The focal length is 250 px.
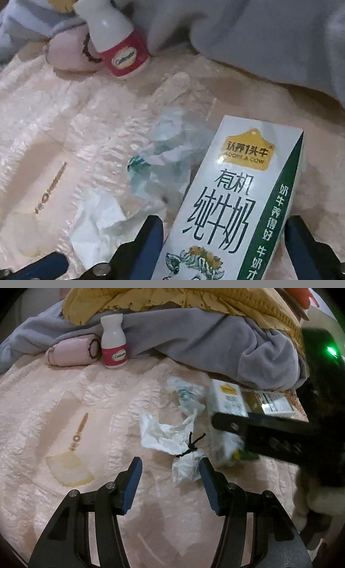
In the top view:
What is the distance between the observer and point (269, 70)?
15.1 centimetres

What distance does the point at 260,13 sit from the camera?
0.420ft

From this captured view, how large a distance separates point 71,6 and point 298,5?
278 millimetres

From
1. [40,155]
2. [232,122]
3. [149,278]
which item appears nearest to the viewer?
[149,278]

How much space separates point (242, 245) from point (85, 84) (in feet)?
0.84

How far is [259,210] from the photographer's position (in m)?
0.10

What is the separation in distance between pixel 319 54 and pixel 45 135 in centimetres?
26.4

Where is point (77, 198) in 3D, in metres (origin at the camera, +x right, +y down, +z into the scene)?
(-0.084, 0.049, 0.200)

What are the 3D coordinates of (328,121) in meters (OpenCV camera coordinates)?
(0.099, -0.014, 0.135)

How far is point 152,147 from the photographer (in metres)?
0.15

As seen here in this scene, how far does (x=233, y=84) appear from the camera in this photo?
181 mm

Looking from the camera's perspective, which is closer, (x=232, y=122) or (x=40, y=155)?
(x=232, y=122)

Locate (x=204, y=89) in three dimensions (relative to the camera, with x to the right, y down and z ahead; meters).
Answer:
(0.024, -0.039, 0.188)

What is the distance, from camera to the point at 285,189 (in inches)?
3.86

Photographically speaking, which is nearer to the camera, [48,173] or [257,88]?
[257,88]

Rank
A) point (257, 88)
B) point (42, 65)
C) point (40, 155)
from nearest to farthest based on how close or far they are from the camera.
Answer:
point (257, 88) → point (40, 155) → point (42, 65)

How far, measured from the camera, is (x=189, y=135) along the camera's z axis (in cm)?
14.3

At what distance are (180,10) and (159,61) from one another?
8.3cm

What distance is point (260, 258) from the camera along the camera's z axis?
89mm

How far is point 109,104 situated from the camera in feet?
0.82

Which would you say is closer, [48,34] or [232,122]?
[232,122]

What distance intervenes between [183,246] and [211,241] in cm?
1.4

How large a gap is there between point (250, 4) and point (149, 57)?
0.497ft
